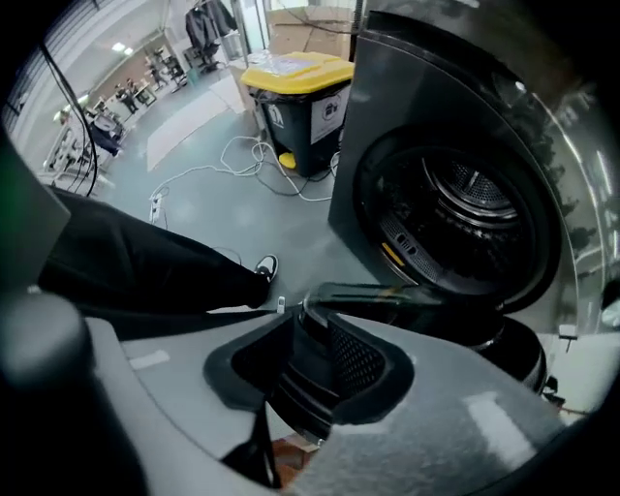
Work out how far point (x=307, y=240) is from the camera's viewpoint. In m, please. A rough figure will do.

0.74 m

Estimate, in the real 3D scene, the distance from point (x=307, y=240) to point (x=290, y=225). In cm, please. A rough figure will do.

12 cm

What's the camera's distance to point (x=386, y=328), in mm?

80 mm

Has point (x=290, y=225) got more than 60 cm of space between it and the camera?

yep

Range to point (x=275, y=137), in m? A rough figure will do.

0.66 m

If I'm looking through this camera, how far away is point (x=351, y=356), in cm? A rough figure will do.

8 cm

